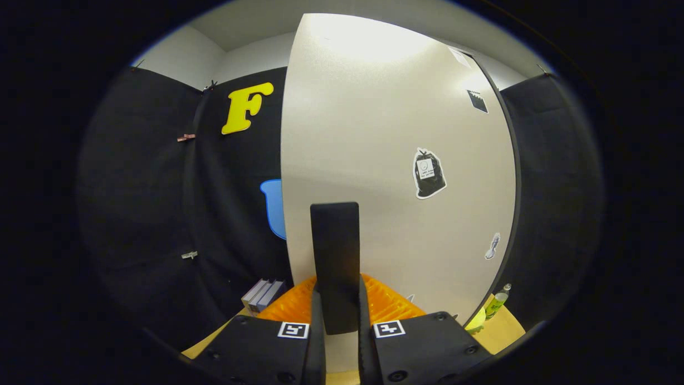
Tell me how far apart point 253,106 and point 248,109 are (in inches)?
1.22

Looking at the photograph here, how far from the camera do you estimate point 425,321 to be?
5.9 centimetres

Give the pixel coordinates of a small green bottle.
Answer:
[497, 303]

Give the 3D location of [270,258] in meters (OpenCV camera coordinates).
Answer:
(-0.339, 0.356, 0.762)

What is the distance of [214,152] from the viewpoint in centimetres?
74.2

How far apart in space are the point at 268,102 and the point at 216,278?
1098mm

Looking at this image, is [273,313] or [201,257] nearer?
[273,313]

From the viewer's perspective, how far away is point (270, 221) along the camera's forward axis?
0.767 metres

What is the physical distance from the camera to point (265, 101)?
710 millimetres

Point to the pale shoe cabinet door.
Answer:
(371, 157)

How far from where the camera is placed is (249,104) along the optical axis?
0.701m

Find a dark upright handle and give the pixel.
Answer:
(335, 258)

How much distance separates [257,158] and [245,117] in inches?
9.81

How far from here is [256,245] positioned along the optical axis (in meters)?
0.760

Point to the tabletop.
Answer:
(215, 334)

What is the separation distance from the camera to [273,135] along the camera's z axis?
0.728 meters

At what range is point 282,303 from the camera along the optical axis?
0.092 metres

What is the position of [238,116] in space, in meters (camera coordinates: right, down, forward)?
(-0.500, -0.426, 0.709)

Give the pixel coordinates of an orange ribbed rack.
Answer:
[391,306]

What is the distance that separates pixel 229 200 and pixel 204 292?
0.679 m

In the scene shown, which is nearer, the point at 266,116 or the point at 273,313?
the point at 273,313
